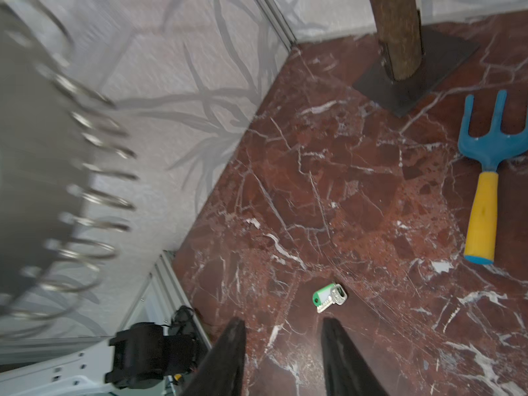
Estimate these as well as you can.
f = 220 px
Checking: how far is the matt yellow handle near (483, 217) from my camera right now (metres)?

0.253 m, roughly.

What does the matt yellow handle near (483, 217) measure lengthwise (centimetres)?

Around 10.4 cm, longest side.

